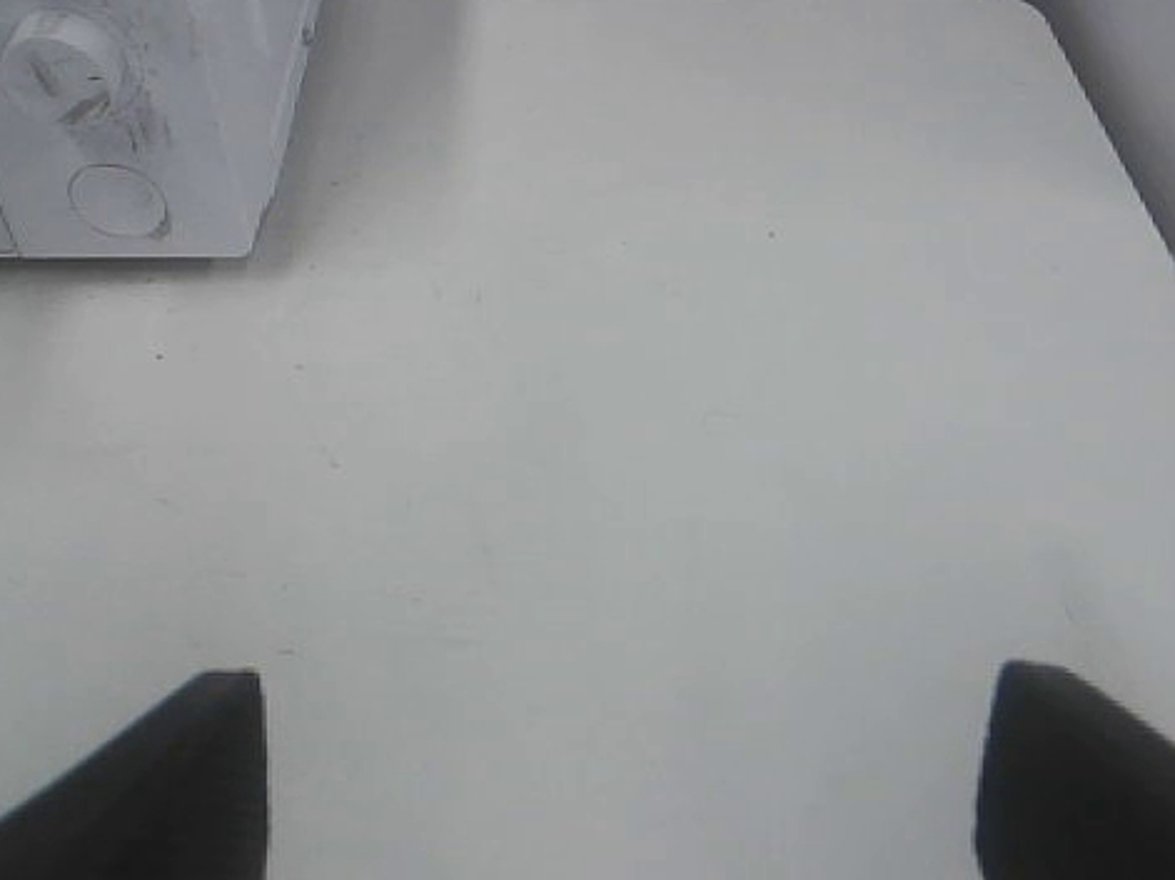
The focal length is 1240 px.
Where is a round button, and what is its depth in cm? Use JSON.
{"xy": [118, 200], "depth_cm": 49.0}
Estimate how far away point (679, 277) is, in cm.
54.1
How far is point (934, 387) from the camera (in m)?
0.500
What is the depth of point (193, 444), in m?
0.467
